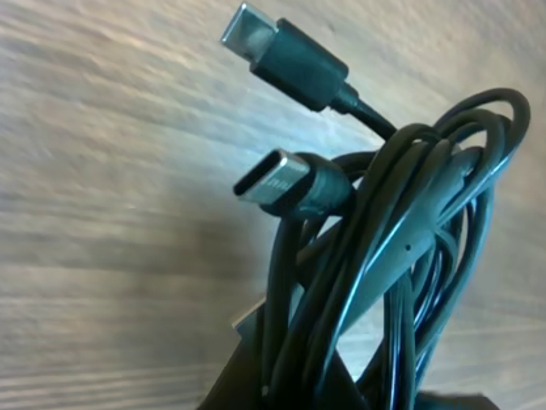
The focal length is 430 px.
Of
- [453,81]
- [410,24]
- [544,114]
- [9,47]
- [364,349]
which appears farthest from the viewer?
[544,114]

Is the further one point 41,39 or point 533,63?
point 533,63

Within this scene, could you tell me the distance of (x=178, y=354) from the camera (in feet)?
0.69

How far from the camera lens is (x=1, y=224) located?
0.506 feet

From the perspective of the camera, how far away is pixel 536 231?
39.5 centimetres

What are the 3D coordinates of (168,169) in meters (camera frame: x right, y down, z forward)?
(-0.044, -0.015, 0.182)

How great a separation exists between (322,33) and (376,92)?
0.162 feet

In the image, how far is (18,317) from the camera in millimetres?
166

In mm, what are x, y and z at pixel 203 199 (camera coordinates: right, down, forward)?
(-31, -2, 195)

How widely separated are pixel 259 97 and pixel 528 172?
27.8 cm

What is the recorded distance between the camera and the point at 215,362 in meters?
0.23

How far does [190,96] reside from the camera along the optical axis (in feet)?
0.58

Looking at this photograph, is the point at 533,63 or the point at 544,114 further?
the point at 544,114

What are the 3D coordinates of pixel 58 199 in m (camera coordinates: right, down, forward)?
(-0.080, -0.002, 0.162)

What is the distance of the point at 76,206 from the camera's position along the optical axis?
6.54 inches

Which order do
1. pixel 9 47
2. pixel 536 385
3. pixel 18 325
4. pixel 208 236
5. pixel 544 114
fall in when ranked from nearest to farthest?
pixel 9 47, pixel 18 325, pixel 208 236, pixel 544 114, pixel 536 385

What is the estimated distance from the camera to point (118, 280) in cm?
18.4

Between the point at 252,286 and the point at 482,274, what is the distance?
0.23m

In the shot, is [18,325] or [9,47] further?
[18,325]

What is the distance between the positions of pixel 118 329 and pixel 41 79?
107 mm

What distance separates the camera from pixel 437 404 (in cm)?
16.9

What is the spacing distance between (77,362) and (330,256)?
151 mm
